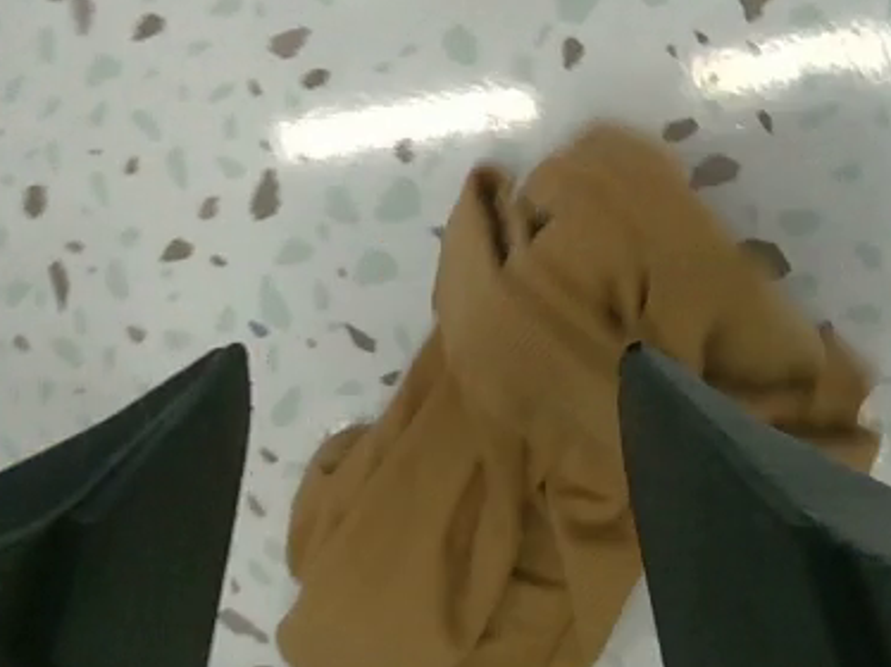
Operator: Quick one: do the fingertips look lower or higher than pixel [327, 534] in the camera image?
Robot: higher
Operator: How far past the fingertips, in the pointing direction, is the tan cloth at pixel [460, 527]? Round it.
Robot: 8cm
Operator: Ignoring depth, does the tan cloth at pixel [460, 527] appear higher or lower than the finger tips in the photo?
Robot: lower
